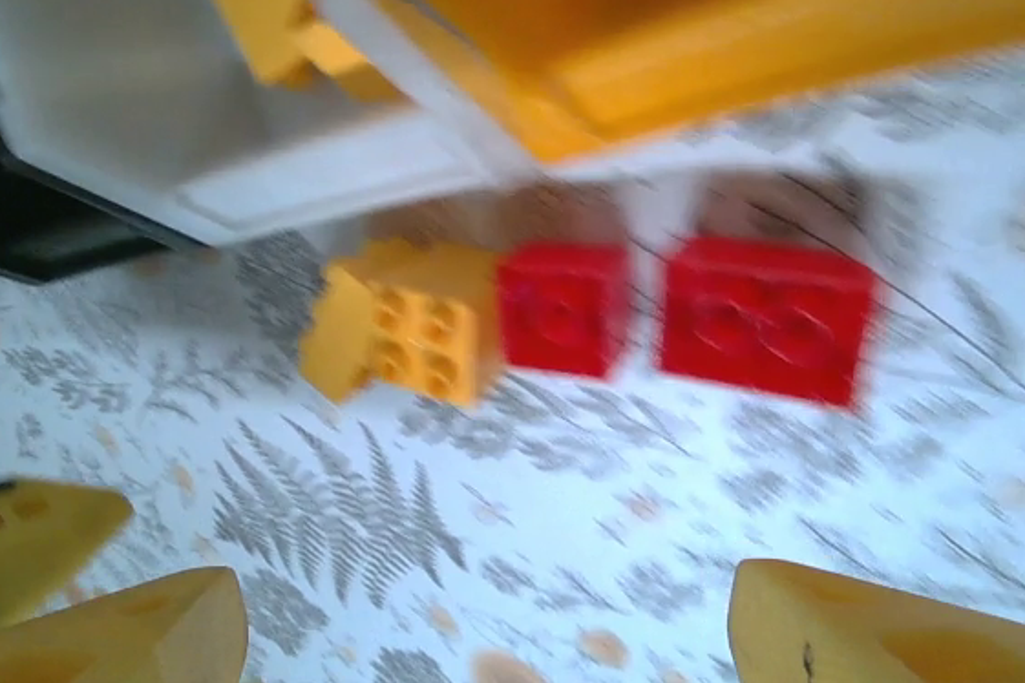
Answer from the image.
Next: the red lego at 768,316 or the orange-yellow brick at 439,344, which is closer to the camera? The red lego.
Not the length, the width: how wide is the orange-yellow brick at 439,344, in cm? 3.3 cm.
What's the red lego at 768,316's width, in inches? 1.7 in.
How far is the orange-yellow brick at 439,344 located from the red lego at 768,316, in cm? 8.1 cm.
